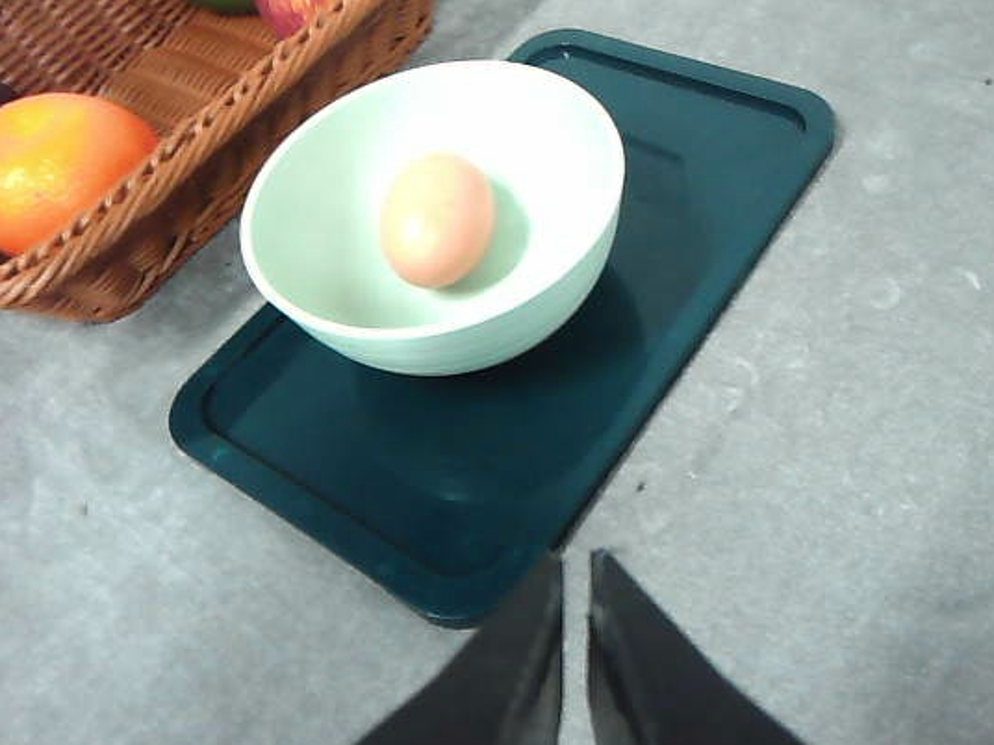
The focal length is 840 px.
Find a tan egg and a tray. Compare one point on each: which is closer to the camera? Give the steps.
Tan egg: pixel (436, 221), depth ≈ 30.9 cm
Tray: pixel (707, 178), depth ≈ 35.2 cm
Comparison: 30.9 < 35.2
Answer: tan egg
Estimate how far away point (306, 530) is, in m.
0.285
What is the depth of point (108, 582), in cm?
29.4
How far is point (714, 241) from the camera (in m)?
0.332
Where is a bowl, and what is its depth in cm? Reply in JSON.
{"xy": [531, 149], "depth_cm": 33.0}
